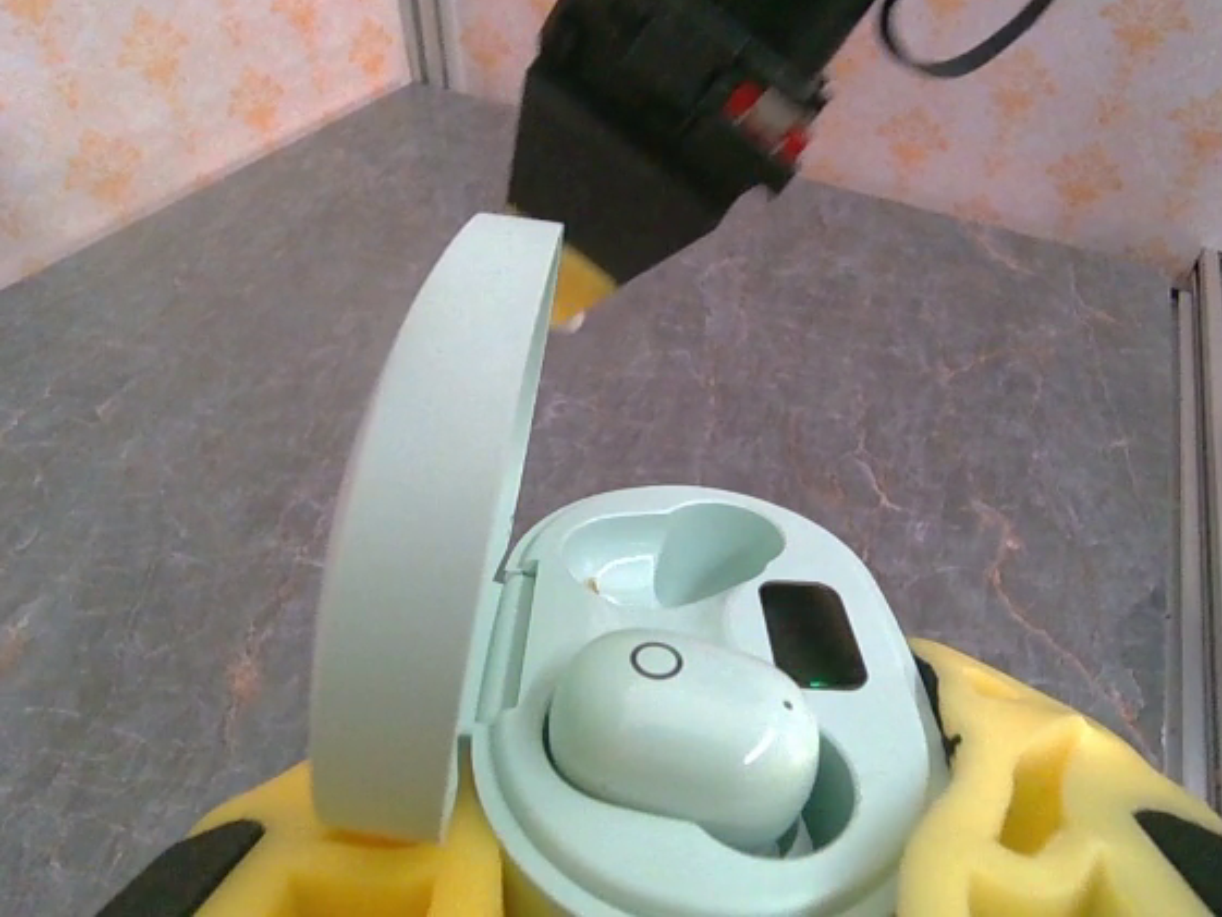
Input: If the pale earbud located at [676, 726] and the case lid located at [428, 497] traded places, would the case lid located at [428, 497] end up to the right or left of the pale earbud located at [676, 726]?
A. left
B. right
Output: B
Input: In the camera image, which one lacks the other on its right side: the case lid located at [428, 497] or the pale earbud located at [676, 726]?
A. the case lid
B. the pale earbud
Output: B
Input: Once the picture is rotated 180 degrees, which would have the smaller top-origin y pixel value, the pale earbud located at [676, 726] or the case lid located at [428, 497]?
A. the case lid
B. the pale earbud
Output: B
